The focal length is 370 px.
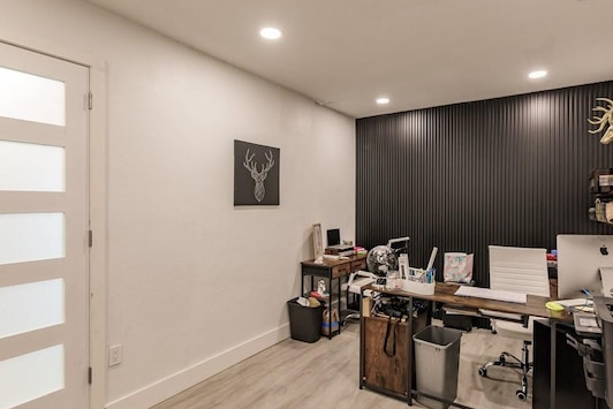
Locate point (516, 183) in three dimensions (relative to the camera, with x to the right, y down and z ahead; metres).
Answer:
(2.35, -0.23, 4.07)

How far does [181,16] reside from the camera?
2431mm

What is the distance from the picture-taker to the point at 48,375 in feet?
7.10

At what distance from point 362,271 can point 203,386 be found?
2278mm

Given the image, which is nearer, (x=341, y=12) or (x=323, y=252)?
(x=341, y=12)

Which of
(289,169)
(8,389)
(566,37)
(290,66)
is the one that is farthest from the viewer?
(289,169)

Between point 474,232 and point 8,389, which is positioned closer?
point 8,389

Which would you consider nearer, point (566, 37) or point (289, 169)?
point (566, 37)

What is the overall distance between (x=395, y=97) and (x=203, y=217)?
2554 mm

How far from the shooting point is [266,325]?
371 cm

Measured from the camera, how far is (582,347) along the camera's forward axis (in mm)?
1552

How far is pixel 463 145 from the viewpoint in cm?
439

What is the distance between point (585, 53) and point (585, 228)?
176 centimetres

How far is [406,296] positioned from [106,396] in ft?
6.85

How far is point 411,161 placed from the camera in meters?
4.78

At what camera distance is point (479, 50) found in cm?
286

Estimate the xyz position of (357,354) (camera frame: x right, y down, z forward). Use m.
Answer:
(0.49, 1.42, 3.52)

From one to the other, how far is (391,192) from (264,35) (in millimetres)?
2894

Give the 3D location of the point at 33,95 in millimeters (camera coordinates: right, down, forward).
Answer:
(-1521, -613, 2089)

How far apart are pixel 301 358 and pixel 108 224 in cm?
208

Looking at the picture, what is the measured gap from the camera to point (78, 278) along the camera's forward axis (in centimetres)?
226

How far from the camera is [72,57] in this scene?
220 cm

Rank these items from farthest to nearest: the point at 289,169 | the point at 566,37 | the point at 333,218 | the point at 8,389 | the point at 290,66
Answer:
the point at 333,218
the point at 289,169
the point at 290,66
the point at 566,37
the point at 8,389
